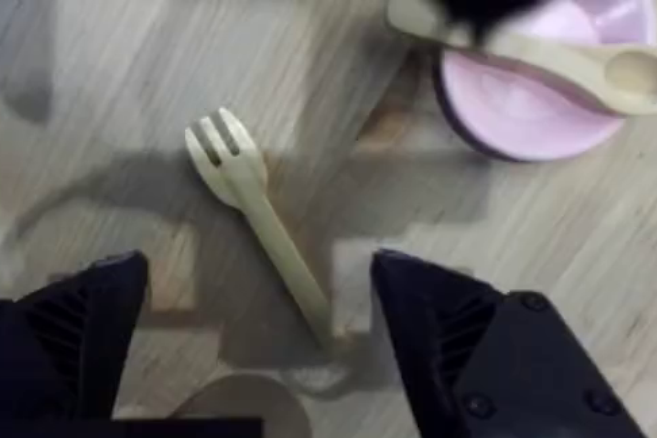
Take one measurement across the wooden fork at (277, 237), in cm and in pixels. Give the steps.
Actual span: about 9.8 cm
Edges: (202, 119), (329, 319)
Span in pixels = sqrt((329 - 202)^2 + (319 - 119)^2) = 237 px
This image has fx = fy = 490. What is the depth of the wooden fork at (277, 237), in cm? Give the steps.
Depth = focal length * actual span / span in pixels = 490 * 9.8 / 237 = 20.3 cm
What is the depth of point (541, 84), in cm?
18.6
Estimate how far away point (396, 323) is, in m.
0.178
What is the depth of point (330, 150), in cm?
19.9
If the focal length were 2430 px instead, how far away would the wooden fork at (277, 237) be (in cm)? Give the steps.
Depth = focal length * actual span / span in pixels = 2430 * 9.8 / 237 = 100.5 cm
